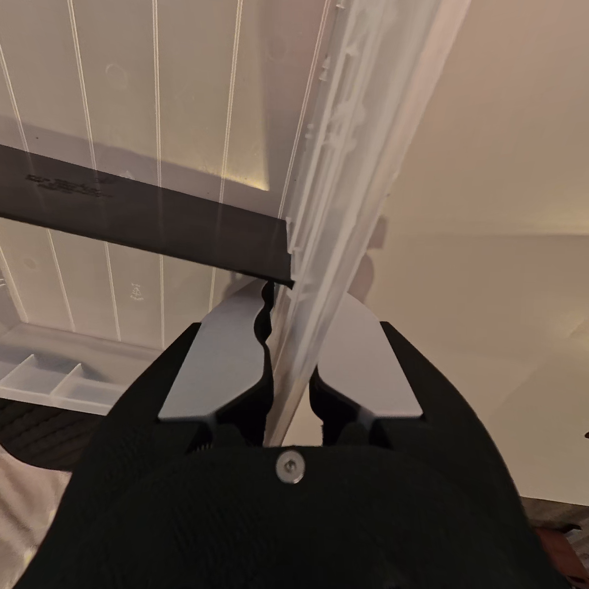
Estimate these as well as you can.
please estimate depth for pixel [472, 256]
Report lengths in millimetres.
155 mm
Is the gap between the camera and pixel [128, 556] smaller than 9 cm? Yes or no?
Yes
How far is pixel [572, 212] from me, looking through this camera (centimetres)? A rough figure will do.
14 cm
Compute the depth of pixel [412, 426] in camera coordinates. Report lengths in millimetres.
61 mm
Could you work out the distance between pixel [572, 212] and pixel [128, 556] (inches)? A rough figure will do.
9 in
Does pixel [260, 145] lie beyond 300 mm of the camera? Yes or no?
No
